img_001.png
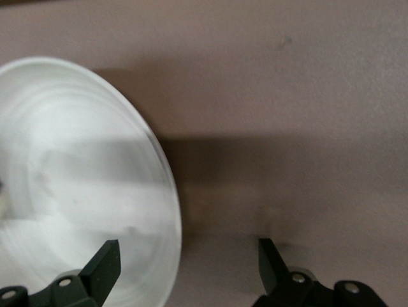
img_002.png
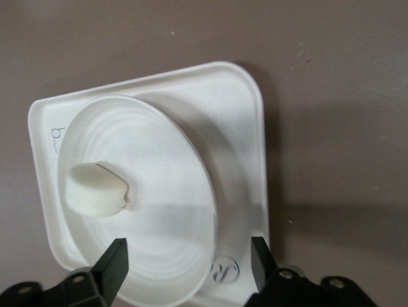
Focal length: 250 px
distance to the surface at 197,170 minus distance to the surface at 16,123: -6 inches
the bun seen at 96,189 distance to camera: 9 inches
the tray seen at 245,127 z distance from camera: 7 inches
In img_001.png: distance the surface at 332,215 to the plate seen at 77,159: 7 inches
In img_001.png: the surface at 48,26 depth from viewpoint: 7 inches
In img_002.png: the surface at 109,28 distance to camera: 10 inches
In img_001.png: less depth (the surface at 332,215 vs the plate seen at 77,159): the surface at 332,215
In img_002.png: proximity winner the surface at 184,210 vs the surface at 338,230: the surface at 338,230
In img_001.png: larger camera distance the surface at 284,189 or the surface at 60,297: the surface at 284,189
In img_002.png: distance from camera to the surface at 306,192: 7 inches
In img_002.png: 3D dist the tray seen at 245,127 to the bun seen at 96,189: 6 inches
